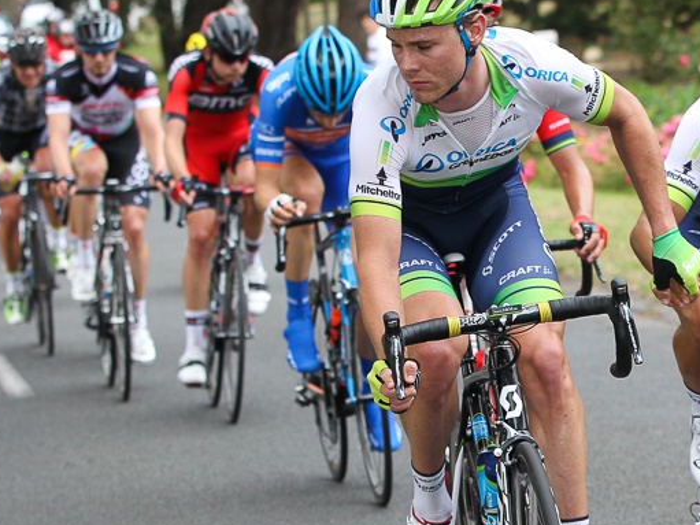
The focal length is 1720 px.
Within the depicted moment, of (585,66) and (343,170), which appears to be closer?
(585,66)

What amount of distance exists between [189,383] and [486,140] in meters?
5.11

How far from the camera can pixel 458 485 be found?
5234 mm

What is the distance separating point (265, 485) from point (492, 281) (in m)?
3.33

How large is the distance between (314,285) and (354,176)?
143 inches

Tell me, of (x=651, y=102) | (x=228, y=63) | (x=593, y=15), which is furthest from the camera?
(x=593, y=15)

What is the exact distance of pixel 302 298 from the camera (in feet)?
29.0

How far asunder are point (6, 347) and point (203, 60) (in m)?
4.01

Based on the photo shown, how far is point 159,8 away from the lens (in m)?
44.2

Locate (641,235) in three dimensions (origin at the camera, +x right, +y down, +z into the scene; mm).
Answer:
(925, -87, 5457)

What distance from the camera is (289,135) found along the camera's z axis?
847cm

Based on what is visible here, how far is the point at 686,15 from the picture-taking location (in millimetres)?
34987

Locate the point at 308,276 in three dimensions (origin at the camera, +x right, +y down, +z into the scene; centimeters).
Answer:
(-22, 7, 912)

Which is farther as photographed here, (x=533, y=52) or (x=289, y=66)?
(x=289, y=66)

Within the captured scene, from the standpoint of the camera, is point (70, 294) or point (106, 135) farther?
point (70, 294)

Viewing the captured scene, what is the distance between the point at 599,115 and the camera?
5.23 metres

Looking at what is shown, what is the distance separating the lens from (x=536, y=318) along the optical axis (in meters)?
4.66

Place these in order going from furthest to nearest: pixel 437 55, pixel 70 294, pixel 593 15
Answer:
pixel 593 15, pixel 70 294, pixel 437 55

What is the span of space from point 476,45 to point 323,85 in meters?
2.81

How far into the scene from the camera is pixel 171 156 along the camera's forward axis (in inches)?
380

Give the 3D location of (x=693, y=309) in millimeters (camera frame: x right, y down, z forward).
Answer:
(1136, 154, 5678)

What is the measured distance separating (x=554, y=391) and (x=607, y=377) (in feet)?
18.7

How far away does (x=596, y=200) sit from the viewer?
1796 centimetres
